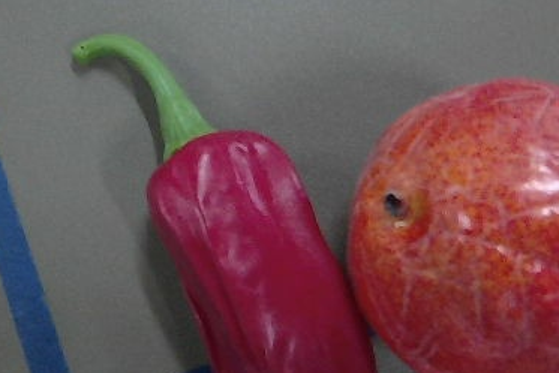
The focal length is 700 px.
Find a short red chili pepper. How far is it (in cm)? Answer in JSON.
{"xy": [280, 324], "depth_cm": 16.1}
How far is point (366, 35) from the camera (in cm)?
22.0
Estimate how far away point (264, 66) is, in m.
0.215
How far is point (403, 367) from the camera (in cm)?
19.7
